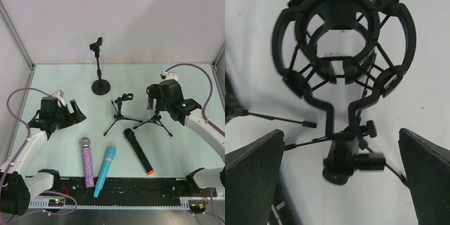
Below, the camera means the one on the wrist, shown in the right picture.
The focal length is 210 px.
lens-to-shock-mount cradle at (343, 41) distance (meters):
0.31
